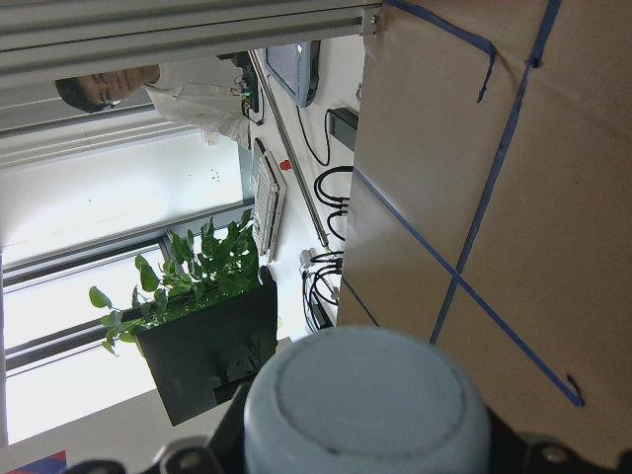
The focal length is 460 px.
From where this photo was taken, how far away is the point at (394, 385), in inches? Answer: About 4.6in
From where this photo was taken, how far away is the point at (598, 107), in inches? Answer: About 12.9in
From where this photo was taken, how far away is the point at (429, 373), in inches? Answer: About 4.8in
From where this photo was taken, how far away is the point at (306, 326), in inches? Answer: About 53.3in
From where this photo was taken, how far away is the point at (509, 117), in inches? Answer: About 15.8in
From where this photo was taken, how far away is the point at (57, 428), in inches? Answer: About 95.7in
